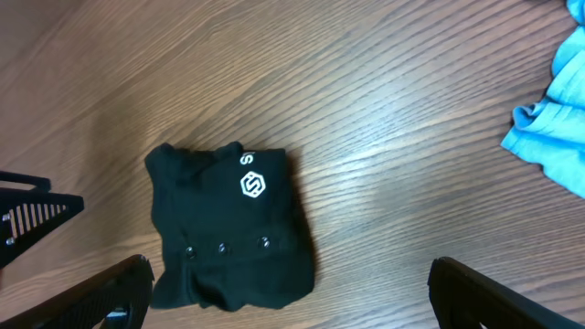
**Aligning with the garment near (292, 297). Lateral correction? Vertical correction in centimetres?**
Right by 0.2 cm, down by 17.9 cm

